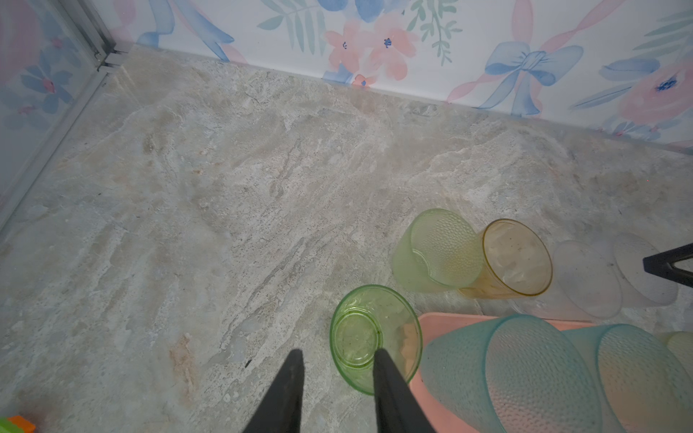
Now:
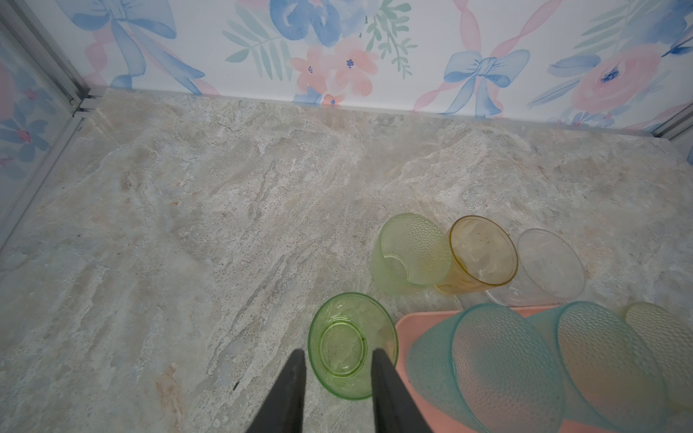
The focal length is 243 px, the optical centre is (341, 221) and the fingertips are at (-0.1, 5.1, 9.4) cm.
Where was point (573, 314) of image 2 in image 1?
[612, 336]
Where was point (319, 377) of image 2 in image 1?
[336, 362]
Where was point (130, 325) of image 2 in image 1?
[147, 290]
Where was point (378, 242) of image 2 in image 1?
[407, 236]
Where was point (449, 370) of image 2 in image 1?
[481, 378]
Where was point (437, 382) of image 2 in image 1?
[462, 388]
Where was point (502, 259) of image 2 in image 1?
[532, 268]
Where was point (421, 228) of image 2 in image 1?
[452, 226]
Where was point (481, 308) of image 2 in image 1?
[518, 318]
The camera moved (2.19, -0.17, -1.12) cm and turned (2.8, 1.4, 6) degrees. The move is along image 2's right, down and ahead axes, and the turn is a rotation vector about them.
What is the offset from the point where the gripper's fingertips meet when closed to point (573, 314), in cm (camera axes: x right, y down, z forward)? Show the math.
Match in image 1: (612, 336)
Lens distortion: small
Without the rotation = (612, 336) rotated by (-2.8, -1.4, -6) degrees = (616, 319)
Shift in x = 616 - 573 = 43 px
Pixels from centre = 616 - 341 = 275 px
Depth = (focal length * move right - pixels from centre * move ahead) / shift = (243 * 2.19 - 275 * (-1.12)) / 43 = (532.17 - (-308)) / 43 = 840.17 / 43 = 19.5 cm
Right of the camera: about 18.7 cm
Down from the camera: about 7.0 cm
Offset = (right, down, depth) - fingertips = (18.7, 7.0, 19.5) - (-0.1, 5.1, 9.4) = (18.8, 1.9, 10.1) cm
Would closing now pinch that exact spot? no
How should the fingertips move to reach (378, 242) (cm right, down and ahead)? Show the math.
Match in image 1: (407, 236)
Lens distortion: small
Without the rotation = (407, 236) rotated by (-2.8, -1.4, -6) degrees = (403, 241)
Shift in x = 403 - 378 = 25 px
Pixels from centre = 403 - 341 = 62 px
Depth = (focal length * move right - pixels from centre * move ahead) / shift = (243 * 2.19 - 62 * (-1.12)) / 25 = (532.17 - (-69.44)) / 25 = 601.61 / 25 = 24.1 cm
Right of the camera = (x - centre x) * depth / focal length = (378 - 341) * 24.1 / 243 = 3.7 cm
Down from the camera = (y - centre y) * depth / focal length = (242 - 221) * 24.1 / 243 = 2.1 cm
Offset = (right, down, depth) - fingertips = (3.7, 2.1, 24.1) - (-0.1, 5.1, 9.4) = (3.8, -3.0, 14.7) cm
Would closing now pinch that exact spot? no
